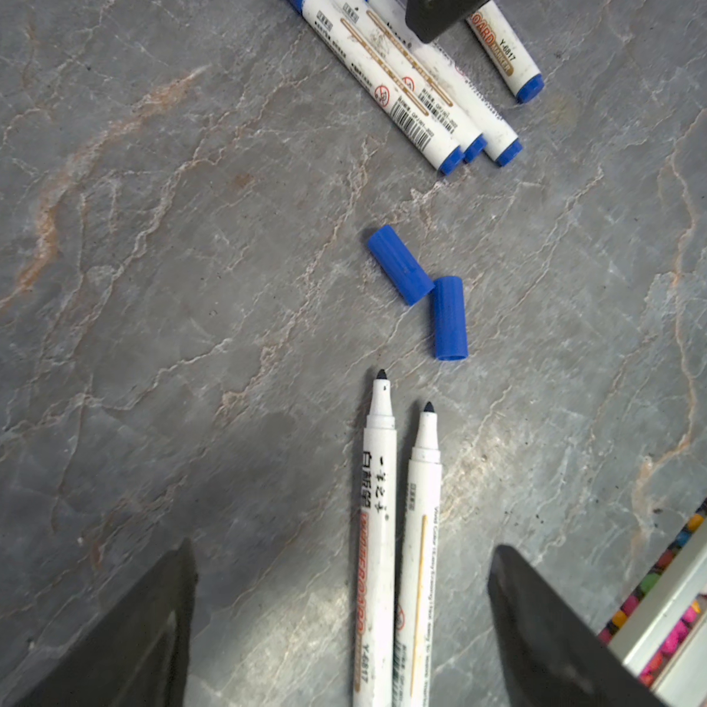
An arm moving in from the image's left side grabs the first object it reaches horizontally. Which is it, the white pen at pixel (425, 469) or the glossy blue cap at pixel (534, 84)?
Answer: The white pen.
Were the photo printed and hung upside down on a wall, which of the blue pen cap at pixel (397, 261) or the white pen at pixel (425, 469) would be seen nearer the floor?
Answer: The blue pen cap.
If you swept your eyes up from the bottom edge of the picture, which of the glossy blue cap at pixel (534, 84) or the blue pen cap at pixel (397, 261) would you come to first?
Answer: The blue pen cap.
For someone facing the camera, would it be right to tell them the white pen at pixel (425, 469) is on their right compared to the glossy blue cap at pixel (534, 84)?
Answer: Yes.
